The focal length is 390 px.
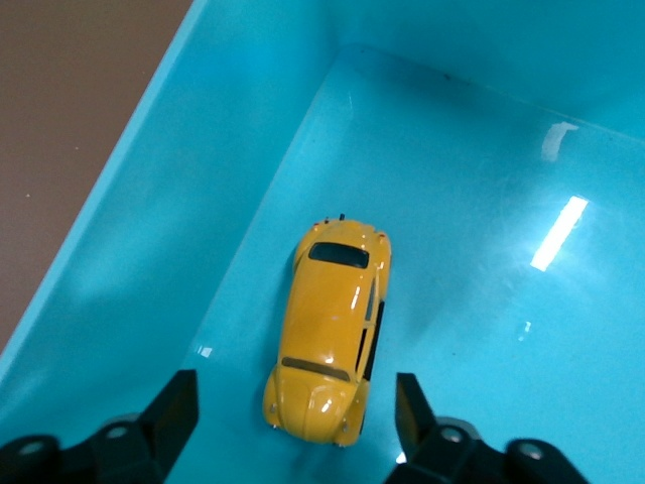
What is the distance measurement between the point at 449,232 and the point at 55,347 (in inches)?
6.74

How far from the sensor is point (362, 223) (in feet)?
0.669

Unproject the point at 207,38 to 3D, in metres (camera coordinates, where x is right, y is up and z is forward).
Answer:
(-0.038, 0.067, 0.126)

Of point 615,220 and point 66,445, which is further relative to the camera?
point 615,220

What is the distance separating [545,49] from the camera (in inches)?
6.75

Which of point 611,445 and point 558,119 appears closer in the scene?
point 611,445

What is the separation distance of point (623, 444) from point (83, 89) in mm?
349

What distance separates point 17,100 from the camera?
252 mm

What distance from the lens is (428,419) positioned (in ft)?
0.381

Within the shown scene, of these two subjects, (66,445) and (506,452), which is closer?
(506,452)

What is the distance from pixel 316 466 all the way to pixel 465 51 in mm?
216

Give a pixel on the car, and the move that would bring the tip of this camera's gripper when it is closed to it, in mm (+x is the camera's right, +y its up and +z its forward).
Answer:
(330, 338), offset (13, 20, 0)

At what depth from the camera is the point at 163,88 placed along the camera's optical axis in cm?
11.8

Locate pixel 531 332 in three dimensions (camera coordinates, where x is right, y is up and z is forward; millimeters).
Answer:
(98, -42, 184)

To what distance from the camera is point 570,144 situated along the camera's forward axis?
194 millimetres

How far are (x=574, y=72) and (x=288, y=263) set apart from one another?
0.532ft

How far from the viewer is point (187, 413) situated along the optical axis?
0.142m

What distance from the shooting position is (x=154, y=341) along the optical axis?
17.7 cm
